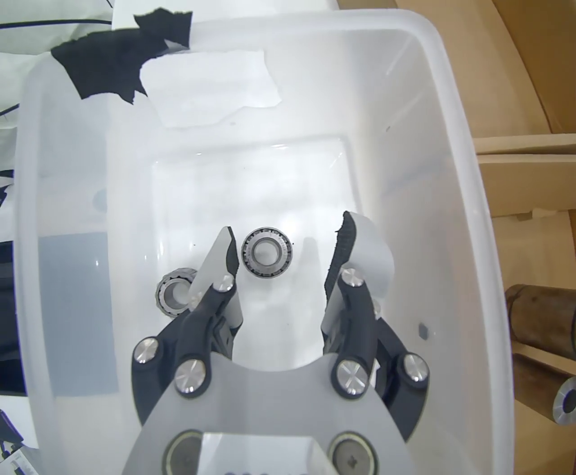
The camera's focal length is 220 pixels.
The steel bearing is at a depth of seventeen centimetres.
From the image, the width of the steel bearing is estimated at four centimetres.
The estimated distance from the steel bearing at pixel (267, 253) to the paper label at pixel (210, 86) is twelve centimetres.
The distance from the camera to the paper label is eleven centimetres.
